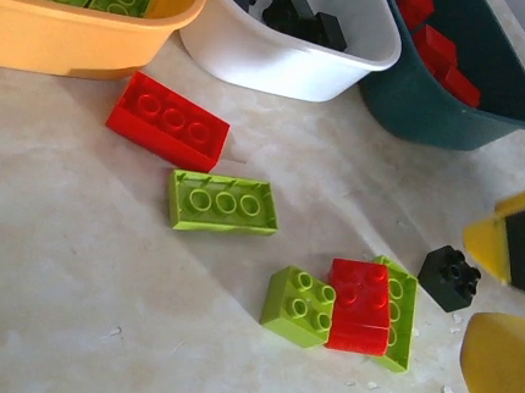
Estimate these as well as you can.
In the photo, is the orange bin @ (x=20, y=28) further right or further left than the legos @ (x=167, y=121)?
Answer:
left
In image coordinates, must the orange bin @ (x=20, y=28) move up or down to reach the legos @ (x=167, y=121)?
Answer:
down
